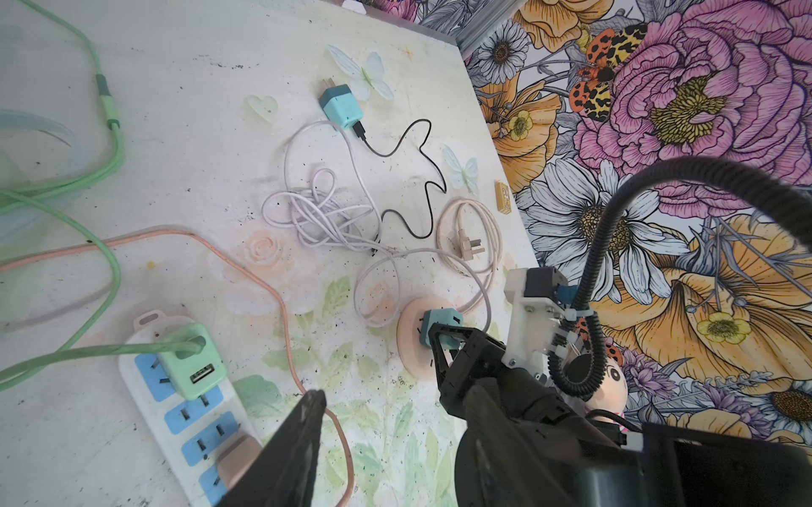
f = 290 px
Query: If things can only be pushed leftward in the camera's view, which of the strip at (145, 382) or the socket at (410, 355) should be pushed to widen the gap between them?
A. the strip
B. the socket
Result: A
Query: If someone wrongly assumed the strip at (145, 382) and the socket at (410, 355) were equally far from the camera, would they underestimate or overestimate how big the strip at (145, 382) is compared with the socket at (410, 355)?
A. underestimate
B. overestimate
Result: B
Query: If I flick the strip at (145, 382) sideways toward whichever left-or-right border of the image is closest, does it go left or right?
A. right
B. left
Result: B
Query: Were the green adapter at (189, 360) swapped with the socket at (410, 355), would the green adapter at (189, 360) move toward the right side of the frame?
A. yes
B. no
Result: A
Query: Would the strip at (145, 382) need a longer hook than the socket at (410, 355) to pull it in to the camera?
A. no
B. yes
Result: A
